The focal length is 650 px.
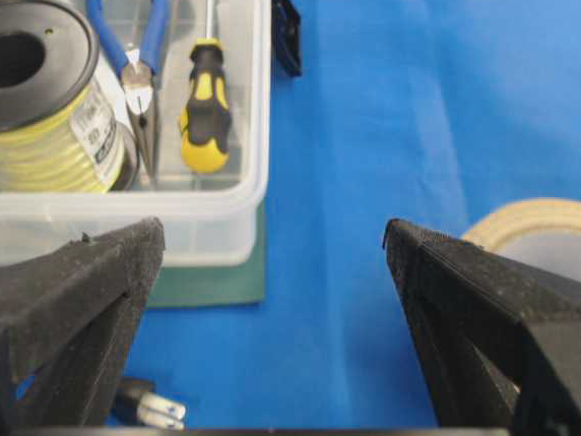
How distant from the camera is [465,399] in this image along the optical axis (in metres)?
0.13

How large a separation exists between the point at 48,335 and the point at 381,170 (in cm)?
28.6

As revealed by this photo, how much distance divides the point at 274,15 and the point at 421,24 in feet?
0.39

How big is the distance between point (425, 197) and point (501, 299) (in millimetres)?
260

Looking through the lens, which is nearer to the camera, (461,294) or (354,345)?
(461,294)

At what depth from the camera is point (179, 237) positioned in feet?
0.96

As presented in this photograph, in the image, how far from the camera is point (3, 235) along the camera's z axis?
0.966 ft

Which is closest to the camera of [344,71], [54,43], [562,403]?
[562,403]

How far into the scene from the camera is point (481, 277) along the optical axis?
0.376 ft

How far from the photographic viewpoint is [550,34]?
0.42m

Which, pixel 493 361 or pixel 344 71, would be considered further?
pixel 344 71

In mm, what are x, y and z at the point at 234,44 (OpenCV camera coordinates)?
(-34, -104, 384)

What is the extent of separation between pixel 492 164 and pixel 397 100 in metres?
0.07

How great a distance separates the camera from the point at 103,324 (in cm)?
13.7

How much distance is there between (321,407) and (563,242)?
13.4 cm

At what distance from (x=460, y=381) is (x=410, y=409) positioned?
18.4 centimetres

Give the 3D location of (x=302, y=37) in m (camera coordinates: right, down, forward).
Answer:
(0.008, -0.117, 0.418)

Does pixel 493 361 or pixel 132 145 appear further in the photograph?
pixel 132 145

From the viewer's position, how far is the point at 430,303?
0.14 metres

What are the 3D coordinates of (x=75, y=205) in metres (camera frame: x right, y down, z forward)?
(-0.089, -0.005, 0.264)

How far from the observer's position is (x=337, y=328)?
321 mm

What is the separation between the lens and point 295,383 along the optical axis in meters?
0.31

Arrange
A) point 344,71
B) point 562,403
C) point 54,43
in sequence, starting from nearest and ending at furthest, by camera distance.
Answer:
point 562,403 < point 54,43 < point 344,71
